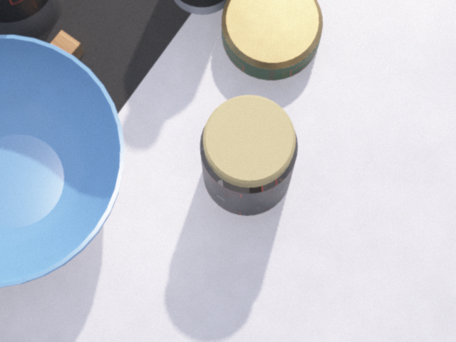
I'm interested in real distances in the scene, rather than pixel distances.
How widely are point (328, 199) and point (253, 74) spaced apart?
0.404 ft

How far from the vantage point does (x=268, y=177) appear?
2.079 ft

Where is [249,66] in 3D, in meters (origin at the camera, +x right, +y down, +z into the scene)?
(0.017, -0.087, 0.740)

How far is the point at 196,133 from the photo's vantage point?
0.751m

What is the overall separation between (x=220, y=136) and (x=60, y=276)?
0.619ft

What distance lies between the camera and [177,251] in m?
0.726

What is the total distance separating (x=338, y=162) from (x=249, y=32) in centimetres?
13.1

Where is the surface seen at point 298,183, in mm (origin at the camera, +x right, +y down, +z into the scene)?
(59, 10, 740)

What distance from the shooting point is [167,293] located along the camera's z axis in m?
0.717

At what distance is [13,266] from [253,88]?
247 millimetres

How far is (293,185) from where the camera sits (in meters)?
0.740

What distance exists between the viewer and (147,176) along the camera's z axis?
74.2 centimetres

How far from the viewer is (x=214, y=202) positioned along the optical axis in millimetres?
736

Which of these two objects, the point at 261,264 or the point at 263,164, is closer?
the point at 263,164

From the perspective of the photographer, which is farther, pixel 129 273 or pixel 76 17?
pixel 76 17

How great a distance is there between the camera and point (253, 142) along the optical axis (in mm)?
640

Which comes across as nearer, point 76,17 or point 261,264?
point 261,264

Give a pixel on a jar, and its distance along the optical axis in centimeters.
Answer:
[248,154], 63.7 centimeters
